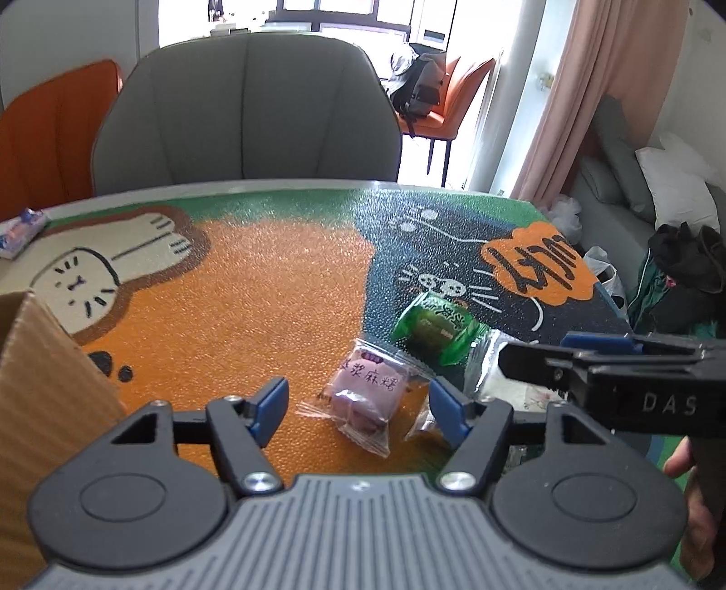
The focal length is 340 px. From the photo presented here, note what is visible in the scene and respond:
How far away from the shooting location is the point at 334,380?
16.7 cm

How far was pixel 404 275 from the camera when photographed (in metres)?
0.259

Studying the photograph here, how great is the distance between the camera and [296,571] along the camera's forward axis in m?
0.037

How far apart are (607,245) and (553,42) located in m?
1.034

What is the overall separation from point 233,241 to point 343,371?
15.9 centimetres

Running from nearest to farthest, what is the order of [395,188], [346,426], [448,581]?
[448,581]
[346,426]
[395,188]

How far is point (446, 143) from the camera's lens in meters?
1.729

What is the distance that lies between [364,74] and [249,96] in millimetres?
175

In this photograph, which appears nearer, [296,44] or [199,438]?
[199,438]

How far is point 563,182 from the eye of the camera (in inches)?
58.63

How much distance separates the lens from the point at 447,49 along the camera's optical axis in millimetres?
1723

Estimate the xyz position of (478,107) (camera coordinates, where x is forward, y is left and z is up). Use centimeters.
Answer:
(151.3, -62.9, 105.0)

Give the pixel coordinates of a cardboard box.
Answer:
(41, 386)

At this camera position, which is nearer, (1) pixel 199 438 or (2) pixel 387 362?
(1) pixel 199 438

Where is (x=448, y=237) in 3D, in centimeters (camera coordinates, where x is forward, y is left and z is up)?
(30.4, -8.1, 6.1)

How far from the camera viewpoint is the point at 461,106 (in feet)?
4.696

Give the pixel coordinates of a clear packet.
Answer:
(424, 420)

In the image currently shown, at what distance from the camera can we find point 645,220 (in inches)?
48.96

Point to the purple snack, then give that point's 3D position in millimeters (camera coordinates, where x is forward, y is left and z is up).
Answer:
[365, 393], at (161, -2, -44)

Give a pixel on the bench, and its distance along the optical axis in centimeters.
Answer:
(272, 282), 23.7 centimeters

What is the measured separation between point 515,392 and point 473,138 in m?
1.796
